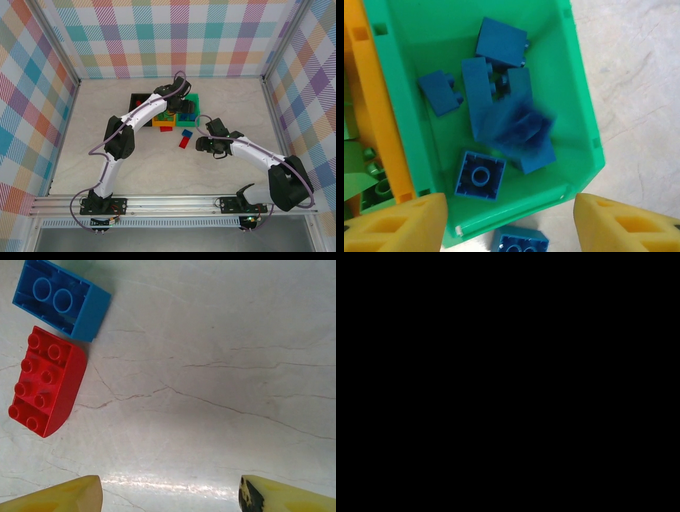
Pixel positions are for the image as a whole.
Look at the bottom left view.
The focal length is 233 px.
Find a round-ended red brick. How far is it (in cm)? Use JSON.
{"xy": [45, 381], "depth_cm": 13.9}
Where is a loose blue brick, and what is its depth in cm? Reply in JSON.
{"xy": [62, 298], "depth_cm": 13.2}
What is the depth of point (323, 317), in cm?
11.3
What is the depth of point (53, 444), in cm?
17.0
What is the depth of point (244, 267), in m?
0.120
